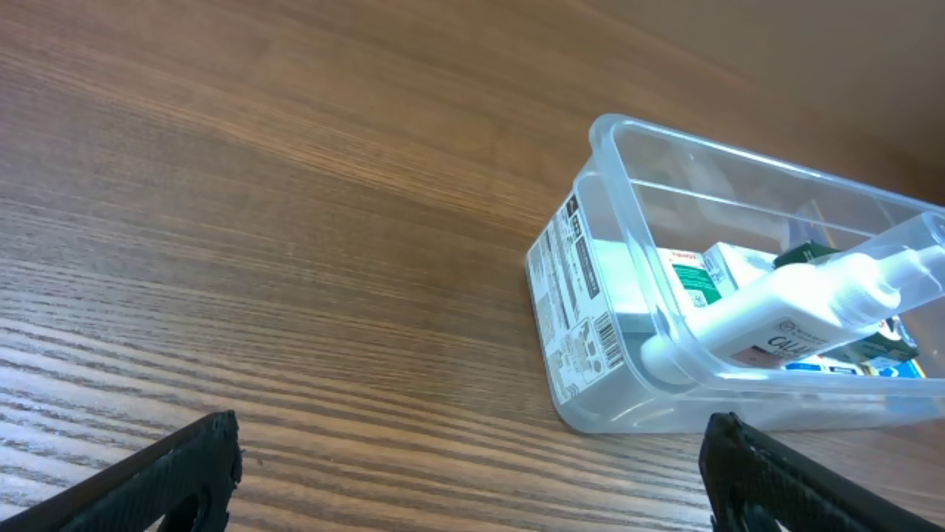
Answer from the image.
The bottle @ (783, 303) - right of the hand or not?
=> yes
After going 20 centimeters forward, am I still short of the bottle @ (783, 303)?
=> no
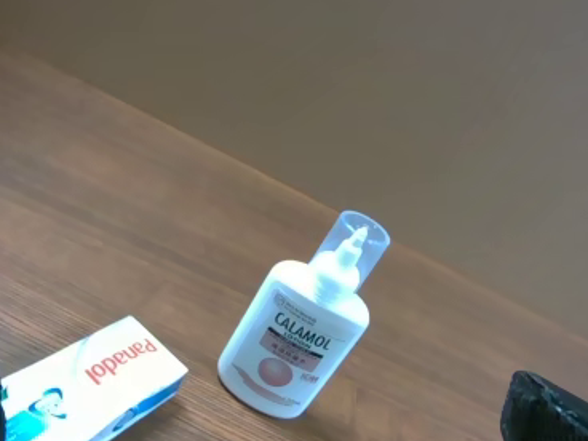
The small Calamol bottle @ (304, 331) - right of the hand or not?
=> yes
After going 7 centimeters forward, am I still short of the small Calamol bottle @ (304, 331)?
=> yes
